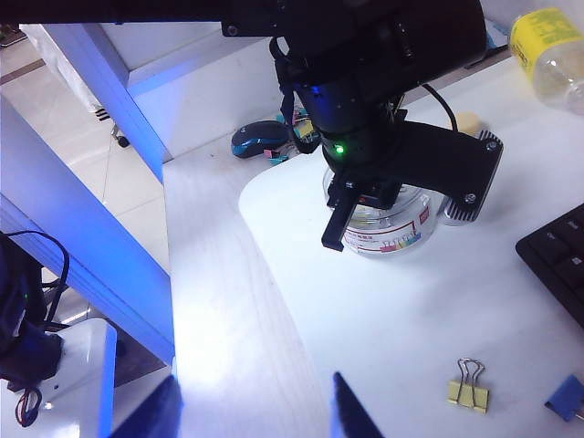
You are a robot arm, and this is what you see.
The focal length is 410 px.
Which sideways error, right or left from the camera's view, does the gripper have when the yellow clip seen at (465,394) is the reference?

left

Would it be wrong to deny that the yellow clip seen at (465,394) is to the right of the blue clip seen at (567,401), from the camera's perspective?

no

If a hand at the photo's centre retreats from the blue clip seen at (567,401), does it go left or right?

left

